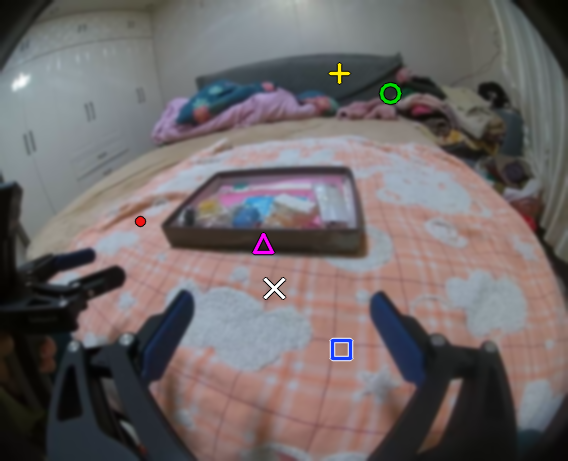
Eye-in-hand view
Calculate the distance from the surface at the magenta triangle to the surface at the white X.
~70mm
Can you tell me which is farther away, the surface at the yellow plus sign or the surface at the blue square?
The surface at the yellow plus sign
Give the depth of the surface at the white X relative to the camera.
~243mm
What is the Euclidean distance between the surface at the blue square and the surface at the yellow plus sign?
~2146mm
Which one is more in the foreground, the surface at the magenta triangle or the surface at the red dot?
The surface at the magenta triangle
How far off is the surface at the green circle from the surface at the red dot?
~2096mm
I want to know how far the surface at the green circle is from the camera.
~1495mm
